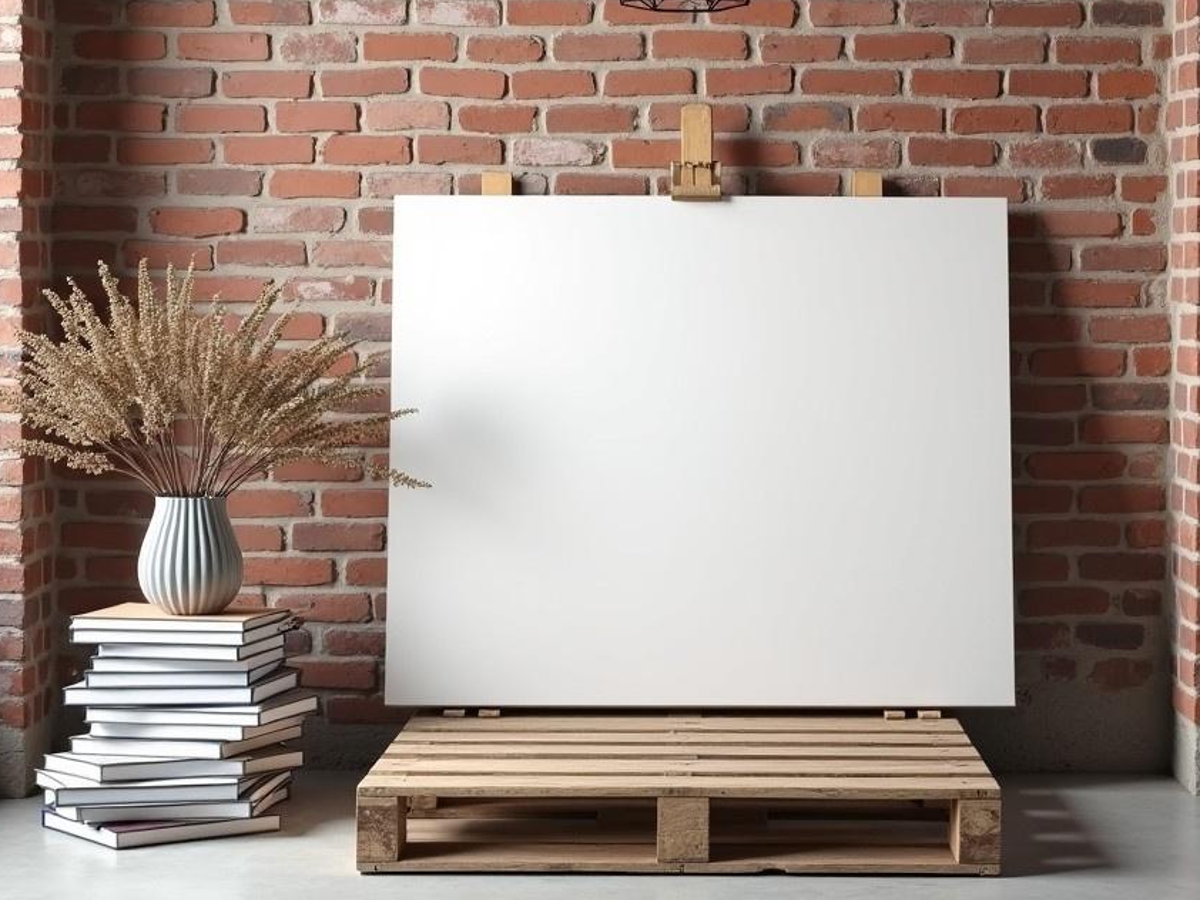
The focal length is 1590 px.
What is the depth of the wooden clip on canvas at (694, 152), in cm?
394.7
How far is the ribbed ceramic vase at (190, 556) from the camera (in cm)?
361.1
